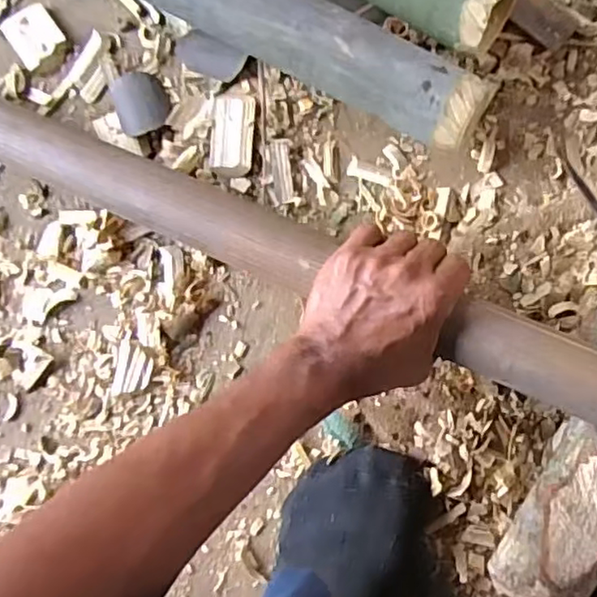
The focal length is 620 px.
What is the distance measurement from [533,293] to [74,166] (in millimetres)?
377

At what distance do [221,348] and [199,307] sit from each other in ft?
0.131

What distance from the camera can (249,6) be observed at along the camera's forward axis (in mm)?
490

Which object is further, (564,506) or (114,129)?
(114,129)

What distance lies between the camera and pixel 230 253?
1.571 ft

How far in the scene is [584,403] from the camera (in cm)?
39.5

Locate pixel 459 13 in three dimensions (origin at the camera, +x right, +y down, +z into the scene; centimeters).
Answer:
(12.1, -20.9, 44.9)

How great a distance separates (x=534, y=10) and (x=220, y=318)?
0.370 meters

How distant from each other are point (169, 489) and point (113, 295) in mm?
272

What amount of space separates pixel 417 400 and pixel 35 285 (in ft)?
1.139

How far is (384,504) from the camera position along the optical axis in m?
0.468

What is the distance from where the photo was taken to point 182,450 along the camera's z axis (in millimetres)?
349

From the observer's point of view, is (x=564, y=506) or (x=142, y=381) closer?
(x=564, y=506)

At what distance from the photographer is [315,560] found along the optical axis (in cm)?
47.2

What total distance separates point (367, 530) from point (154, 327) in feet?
0.804

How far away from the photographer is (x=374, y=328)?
40.9 cm

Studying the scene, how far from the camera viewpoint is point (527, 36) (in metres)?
0.502

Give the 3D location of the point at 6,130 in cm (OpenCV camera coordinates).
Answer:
(-22.5, -13.1, 53.0)

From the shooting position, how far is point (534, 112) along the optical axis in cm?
50.9

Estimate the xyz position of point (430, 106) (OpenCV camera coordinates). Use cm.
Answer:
(10.0, -14.1, 45.1)
